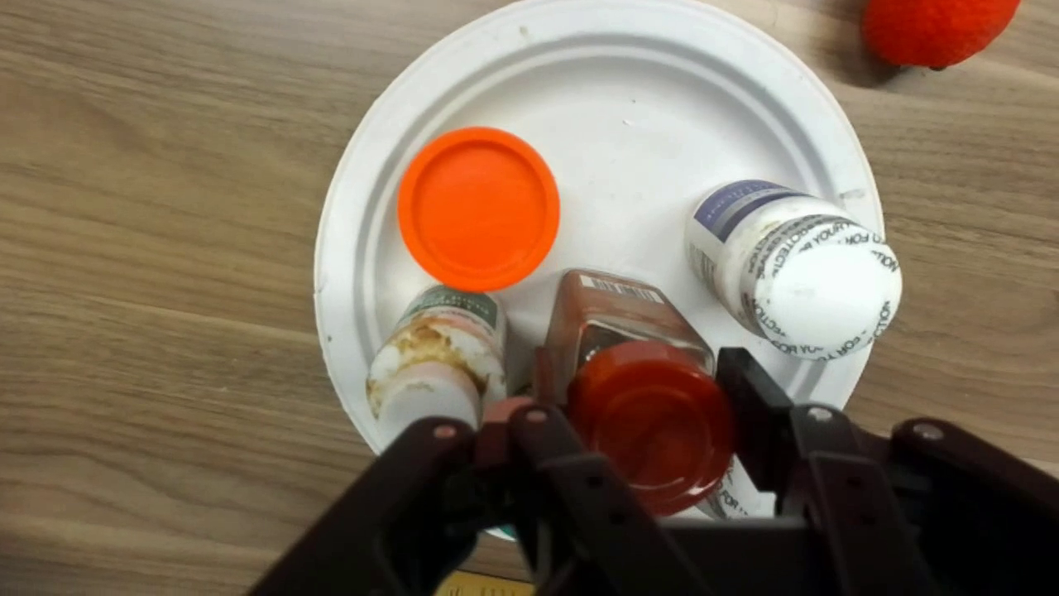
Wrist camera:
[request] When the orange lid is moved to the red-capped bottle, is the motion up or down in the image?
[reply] Down.
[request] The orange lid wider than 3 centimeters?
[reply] Yes.
